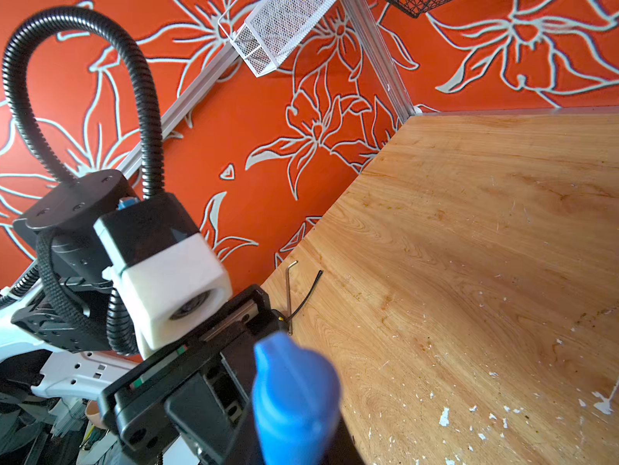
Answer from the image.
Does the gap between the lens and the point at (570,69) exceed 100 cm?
No
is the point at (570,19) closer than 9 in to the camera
No
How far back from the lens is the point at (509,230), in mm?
About 411 mm
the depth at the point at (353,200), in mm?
About 694 mm
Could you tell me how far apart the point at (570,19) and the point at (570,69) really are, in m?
About 0.075 m
